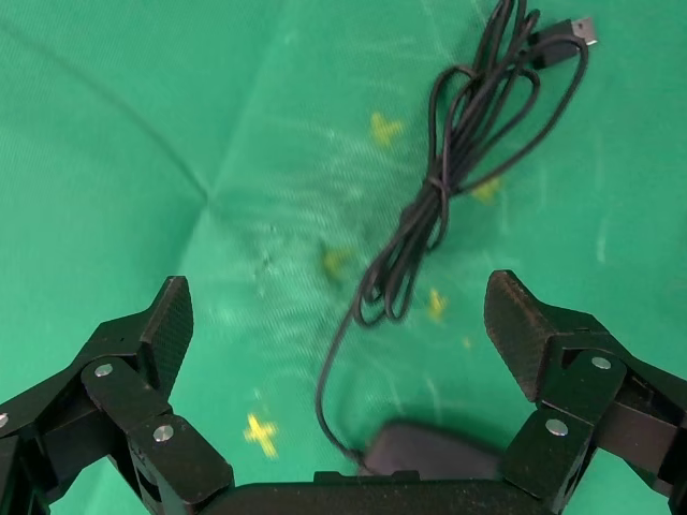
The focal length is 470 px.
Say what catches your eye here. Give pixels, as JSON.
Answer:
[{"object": "mouse", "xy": [435, 452]}]

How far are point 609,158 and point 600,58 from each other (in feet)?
0.15

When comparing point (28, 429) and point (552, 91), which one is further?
point (552, 91)

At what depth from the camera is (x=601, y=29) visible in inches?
8.49

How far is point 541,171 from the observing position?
0.757 ft

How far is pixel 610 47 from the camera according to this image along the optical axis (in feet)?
0.71

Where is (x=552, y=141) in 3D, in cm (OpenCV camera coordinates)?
(9.6, -5.4, 22.5)

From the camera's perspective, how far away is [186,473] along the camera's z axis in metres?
0.07

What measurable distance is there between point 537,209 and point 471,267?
42 mm

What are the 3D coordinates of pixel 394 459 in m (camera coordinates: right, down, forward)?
(0.026, 0.104, 0.242)

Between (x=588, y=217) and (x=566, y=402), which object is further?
(x=588, y=217)

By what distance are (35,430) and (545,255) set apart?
0.745ft

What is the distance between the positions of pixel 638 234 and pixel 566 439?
0.20 m

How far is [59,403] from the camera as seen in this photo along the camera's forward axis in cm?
9.0

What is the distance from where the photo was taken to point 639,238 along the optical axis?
23.9cm

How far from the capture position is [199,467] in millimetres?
72

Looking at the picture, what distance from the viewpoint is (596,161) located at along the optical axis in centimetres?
22.8
